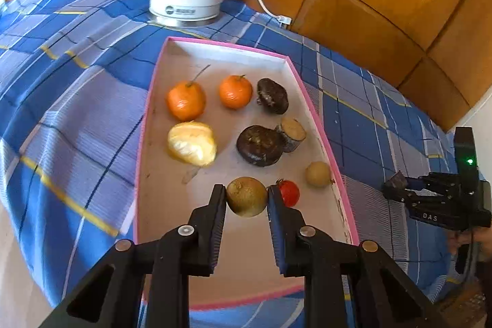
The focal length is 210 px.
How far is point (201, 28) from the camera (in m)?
0.351
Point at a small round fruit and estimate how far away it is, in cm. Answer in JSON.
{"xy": [318, 173], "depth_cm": 20.4}
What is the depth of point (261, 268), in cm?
15.2
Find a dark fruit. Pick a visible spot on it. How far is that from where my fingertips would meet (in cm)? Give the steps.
Where the fingertips would meet: at (244, 190), depth ≈ 13.1 cm
Dark fruit: at (273, 96), depth ≈ 24.0 cm
Forward = object depth − fingertip depth = 24.0 − 13.1 = 10.9 cm
Right of the fingertips ≈ 3.3 cm
Down from the fingertips ≈ -8.2 cm
Total distance = √(forward² + right² + down²) = √(10.9² + 3.3² + (-8.2)²) = 14.0 cm
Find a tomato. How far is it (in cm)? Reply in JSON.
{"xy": [288, 192], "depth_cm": 17.8}
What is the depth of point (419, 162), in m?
0.345
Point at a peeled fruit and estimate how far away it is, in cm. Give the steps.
Location: (192, 143)
Edges: (192, 121), (192, 165)
Span in pixels = 165 − 121 = 44 px
Actual span ≈ 4.0 cm
Depth = focal length × actual span / span in pixels = 210 × 4.0 / 44 = 19.1 cm
